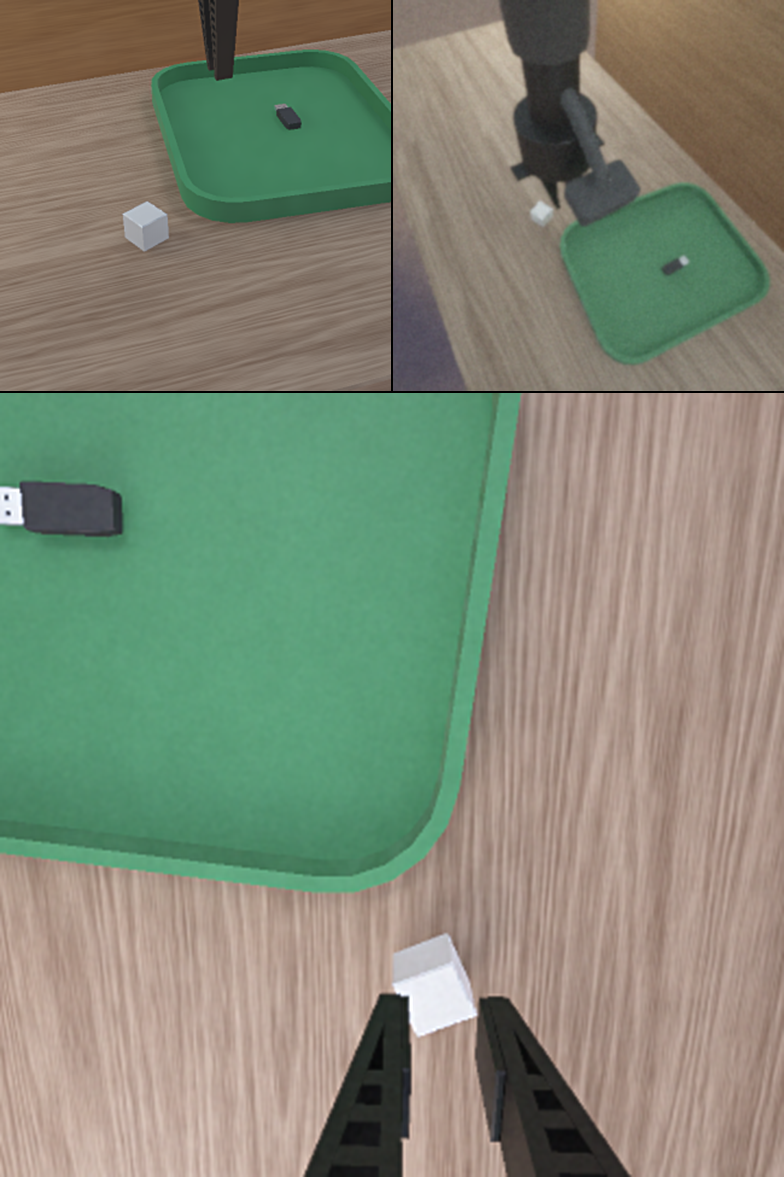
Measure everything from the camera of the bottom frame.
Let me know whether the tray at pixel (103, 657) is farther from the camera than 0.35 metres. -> No
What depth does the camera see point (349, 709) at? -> 0.223 metres
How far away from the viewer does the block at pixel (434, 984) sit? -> 0.224 metres
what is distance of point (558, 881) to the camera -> 0.241 metres
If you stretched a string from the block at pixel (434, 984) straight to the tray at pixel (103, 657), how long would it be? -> 0.184 metres
